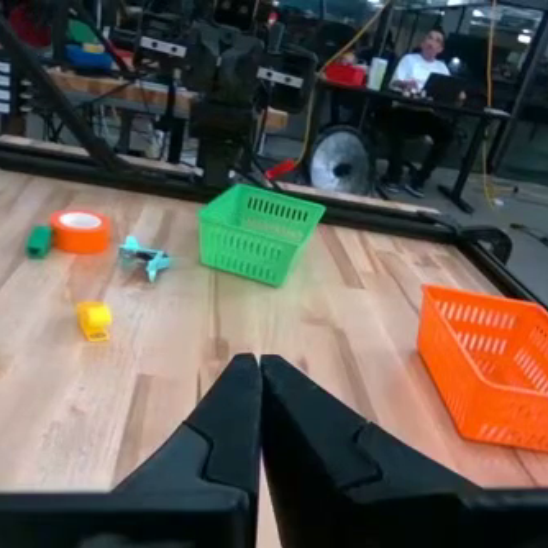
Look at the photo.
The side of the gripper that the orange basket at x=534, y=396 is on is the right.
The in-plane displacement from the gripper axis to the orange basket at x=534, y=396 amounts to 19.7cm right and 13.2cm down.
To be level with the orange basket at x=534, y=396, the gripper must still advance 20.6cm.
